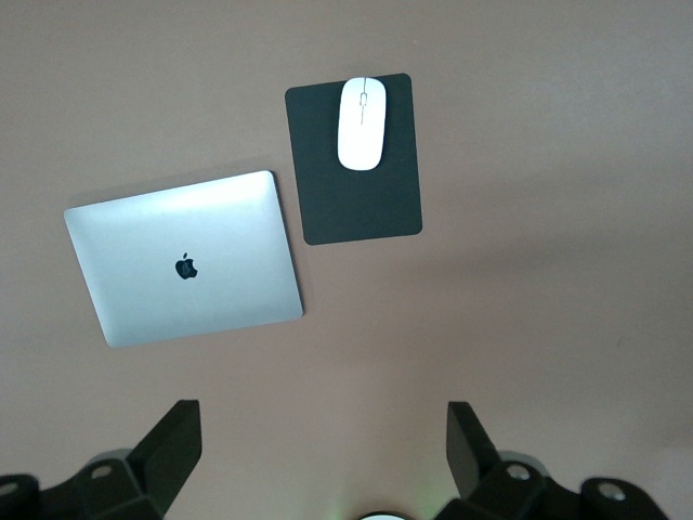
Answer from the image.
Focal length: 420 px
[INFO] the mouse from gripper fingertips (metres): 0.447
